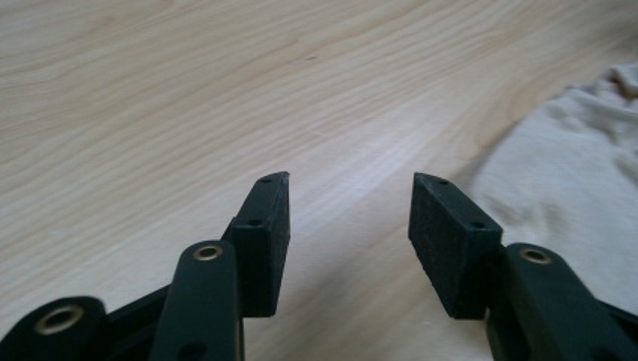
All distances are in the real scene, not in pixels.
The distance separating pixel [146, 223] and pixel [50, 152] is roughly 2.7 inches.
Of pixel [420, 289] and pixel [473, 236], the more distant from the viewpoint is pixel [420, 289].
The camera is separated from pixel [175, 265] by 5.1 inches.
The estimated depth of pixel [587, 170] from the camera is 6.2 inches.
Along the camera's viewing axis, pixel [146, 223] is 5.5 inches out.
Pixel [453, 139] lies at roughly 6.8 inches from the camera.
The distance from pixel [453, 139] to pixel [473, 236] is 4.5 inches.
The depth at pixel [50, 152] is 6.2 inches.
